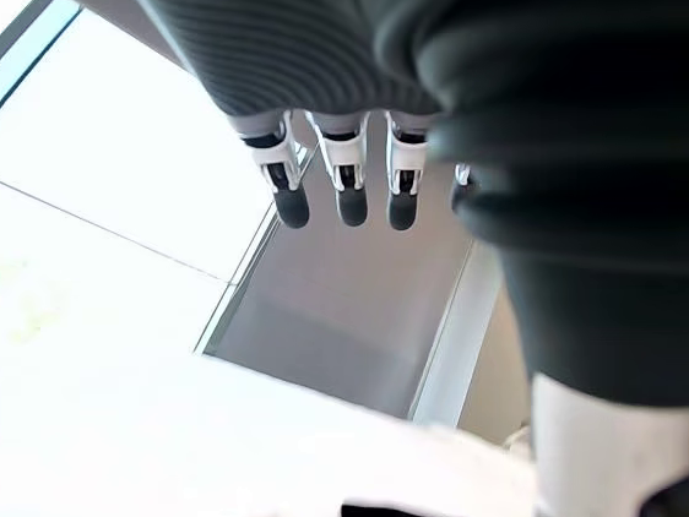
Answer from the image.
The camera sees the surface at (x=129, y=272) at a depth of 142.7 cm.
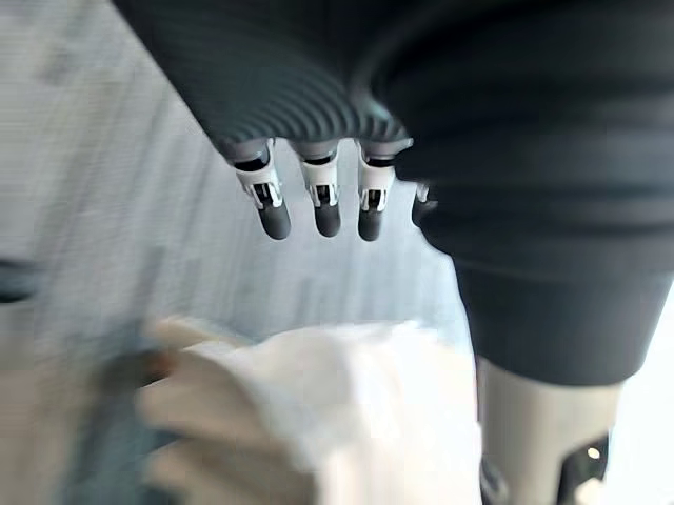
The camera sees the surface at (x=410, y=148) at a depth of 6.5 cm.
